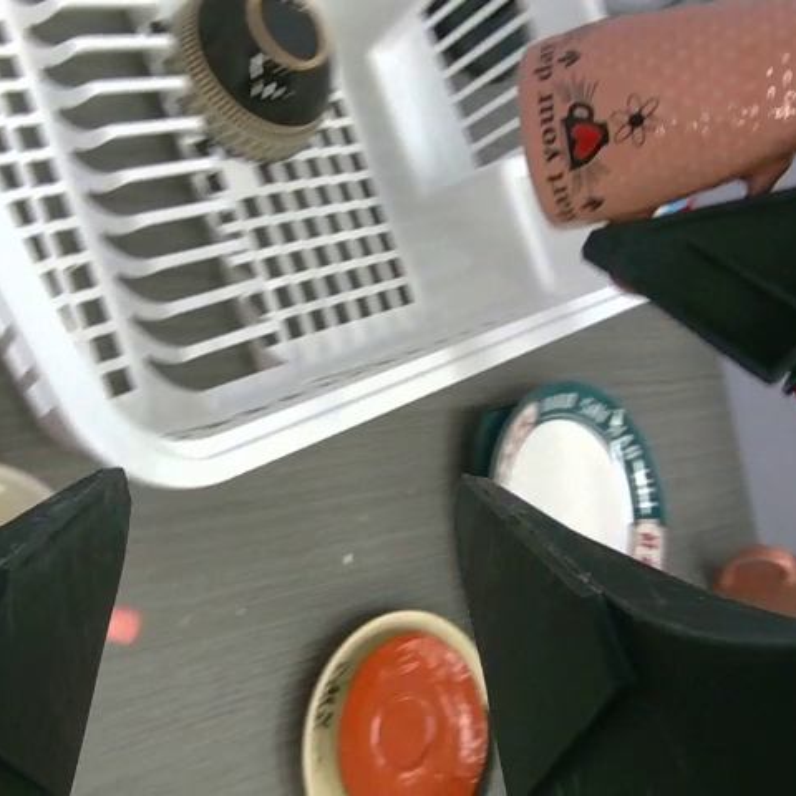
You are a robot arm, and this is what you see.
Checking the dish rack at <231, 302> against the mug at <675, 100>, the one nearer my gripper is the mug.
